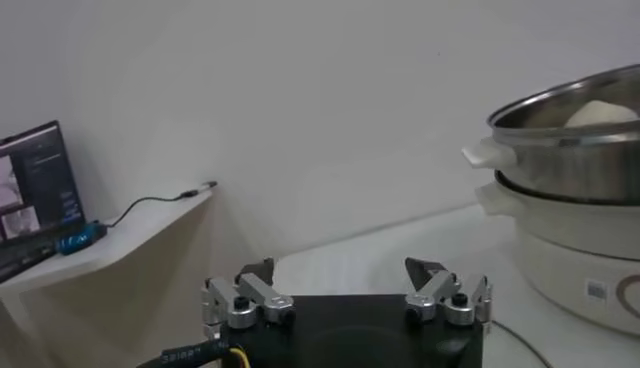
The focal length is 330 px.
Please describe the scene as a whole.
A black gripper with two metal-linked jaws extends into an indoor space with plain, pale walls. On the right, a white electric cooker with a metal steamer section holds a pale, rounded item. On the left, part of an open laptop rests on a white surface beside a blue object and a dark cable.
Looking from the camera, how much further away is the surface at (228, 268) than the surface at (441, 38)? [mm]
Close to 189 millimetres.
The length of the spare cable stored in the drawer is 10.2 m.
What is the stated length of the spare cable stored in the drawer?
10.2 m
What depth would a depth sensor at the camera report for the surface at (269, 116)? [mm]
Around 720 millimetres.
Which of the steamer near (571, 130) and the surface at (208, 145) is at the front, depth-wise?
Looks like the steamer near (571, 130).
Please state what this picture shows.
The picture shows a robotic gripper facing a white table on which a white cooking appliance with a metal steamer pot stands, with a laptop on a shelf to the left.
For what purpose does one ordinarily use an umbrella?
An umbrella is ordinarily used to keep oneself dry in the rain.
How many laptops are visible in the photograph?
There is one laptop visible.
